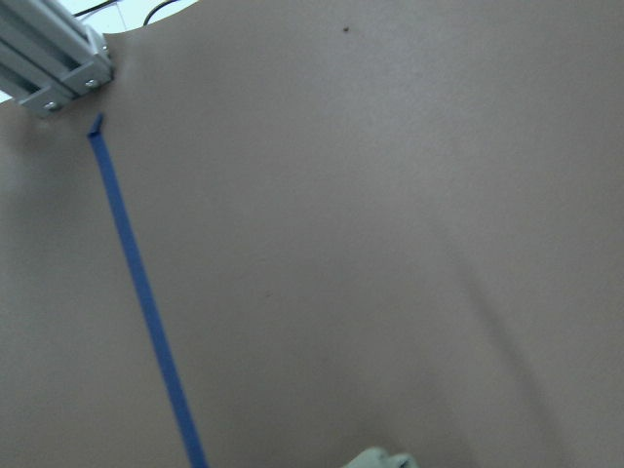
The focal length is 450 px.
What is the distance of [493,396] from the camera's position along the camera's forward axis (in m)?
0.234

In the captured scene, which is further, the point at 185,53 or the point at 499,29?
the point at 185,53

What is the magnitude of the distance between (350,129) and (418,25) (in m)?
0.080

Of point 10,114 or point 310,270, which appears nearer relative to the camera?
point 310,270

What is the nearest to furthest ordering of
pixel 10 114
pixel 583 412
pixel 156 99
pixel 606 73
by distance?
1. pixel 583 412
2. pixel 606 73
3. pixel 156 99
4. pixel 10 114

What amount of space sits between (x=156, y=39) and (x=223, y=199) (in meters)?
0.134

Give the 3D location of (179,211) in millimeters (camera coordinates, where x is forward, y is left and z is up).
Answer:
(291, 86, 14)

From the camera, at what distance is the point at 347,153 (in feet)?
0.911

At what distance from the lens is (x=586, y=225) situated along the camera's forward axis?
0.243m

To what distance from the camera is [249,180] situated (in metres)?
0.286

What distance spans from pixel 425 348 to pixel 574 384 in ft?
0.246

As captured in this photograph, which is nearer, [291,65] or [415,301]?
[415,301]

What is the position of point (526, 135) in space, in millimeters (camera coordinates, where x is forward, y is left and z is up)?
(259, -123, 56)

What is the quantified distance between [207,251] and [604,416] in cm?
23.3

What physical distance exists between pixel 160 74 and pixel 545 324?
0.290 metres

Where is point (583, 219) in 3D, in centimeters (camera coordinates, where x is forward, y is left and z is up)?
(24.4, -14.7, 0.7)

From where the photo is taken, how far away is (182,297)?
10.84 inches

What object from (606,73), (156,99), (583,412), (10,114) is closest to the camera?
(583,412)

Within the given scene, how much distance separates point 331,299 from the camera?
25.6 centimetres

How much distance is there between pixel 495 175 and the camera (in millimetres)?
258

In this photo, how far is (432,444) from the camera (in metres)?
0.232

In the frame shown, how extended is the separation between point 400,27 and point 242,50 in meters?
0.106

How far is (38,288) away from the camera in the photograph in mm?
300
